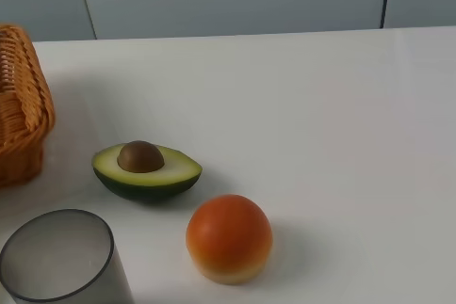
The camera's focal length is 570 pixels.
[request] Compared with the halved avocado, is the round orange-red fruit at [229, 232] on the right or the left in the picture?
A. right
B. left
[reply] A
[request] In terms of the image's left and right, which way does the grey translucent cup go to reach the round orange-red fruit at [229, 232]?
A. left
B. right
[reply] B
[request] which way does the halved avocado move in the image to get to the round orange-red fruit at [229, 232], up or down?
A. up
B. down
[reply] B
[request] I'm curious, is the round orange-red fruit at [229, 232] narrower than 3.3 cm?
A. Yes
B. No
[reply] B
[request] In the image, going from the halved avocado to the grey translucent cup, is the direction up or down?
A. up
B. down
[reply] B
